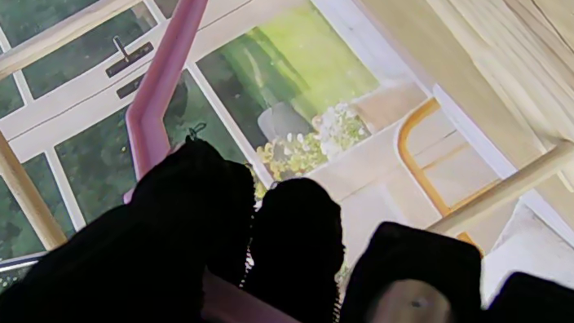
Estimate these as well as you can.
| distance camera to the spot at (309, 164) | 53.5 centimeters. |
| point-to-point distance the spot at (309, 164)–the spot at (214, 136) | 12.1 centimeters. |
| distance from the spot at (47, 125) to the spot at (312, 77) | 35.3 centimeters. |
